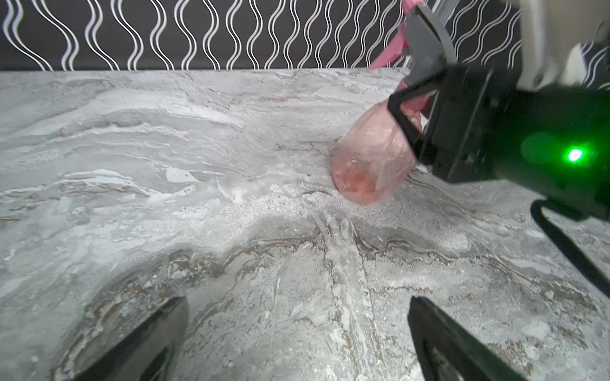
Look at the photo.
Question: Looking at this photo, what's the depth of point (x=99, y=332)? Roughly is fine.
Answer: 16 cm.

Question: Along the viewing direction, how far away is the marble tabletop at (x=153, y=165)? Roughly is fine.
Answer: 26 cm.

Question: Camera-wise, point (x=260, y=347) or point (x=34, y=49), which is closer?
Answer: Point (x=260, y=347).

